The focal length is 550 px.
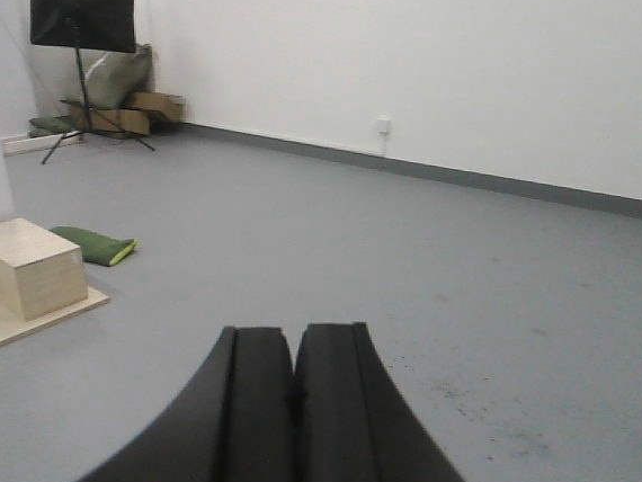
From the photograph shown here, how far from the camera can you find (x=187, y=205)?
321.3 cm

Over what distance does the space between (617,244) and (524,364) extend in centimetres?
108.3

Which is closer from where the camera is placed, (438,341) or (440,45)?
(438,341)

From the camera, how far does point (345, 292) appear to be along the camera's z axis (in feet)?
7.139

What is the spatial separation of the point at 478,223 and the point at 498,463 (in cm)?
161.9

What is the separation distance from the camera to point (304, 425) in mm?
97

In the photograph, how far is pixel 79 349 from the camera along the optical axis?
183.3 cm

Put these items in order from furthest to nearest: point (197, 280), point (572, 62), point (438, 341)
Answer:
point (572, 62) > point (197, 280) > point (438, 341)

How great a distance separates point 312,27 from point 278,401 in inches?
162.35

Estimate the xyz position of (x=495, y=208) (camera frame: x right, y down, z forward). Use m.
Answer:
(0.896, -0.167, 2.951)

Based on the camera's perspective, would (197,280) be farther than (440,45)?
No

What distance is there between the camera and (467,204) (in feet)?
9.963

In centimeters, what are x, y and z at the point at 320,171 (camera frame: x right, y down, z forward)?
(-0.5, -47.3, 380.2)

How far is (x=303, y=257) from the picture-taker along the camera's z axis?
97.90 inches

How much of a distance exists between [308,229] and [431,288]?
0.868 metres

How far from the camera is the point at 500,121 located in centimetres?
330.2

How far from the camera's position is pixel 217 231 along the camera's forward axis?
281.1cm

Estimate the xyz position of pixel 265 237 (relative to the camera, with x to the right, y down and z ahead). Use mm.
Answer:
(-275, -19, 2731)

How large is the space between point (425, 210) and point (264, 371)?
2937 millimetres

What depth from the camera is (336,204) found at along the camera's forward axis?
10.291ft

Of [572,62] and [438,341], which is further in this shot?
[572,62]

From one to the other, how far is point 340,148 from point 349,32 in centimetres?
80.6

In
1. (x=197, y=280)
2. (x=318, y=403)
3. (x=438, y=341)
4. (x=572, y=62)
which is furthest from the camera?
(x=572, y=62)
